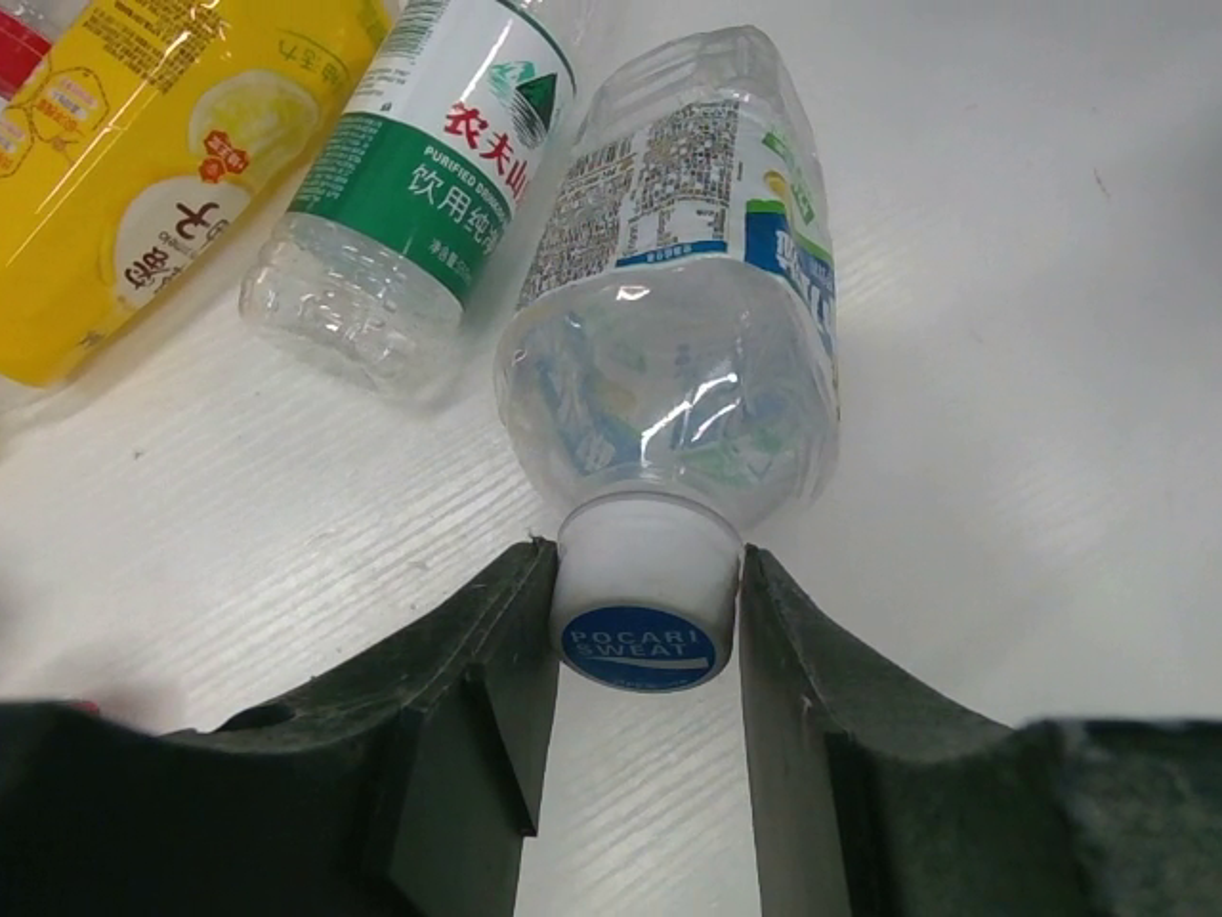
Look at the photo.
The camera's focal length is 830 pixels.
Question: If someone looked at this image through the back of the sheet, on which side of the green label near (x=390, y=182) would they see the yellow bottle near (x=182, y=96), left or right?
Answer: Right

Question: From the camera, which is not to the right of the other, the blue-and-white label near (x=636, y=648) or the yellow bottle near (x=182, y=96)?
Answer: The yellow bottle

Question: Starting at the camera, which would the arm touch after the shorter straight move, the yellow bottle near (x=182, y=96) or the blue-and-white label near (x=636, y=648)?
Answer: The blue-and-white label

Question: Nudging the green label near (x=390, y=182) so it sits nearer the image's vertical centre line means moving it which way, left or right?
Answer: Right

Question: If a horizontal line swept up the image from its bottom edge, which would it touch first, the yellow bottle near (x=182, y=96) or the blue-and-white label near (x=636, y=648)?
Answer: The blue-and-white label

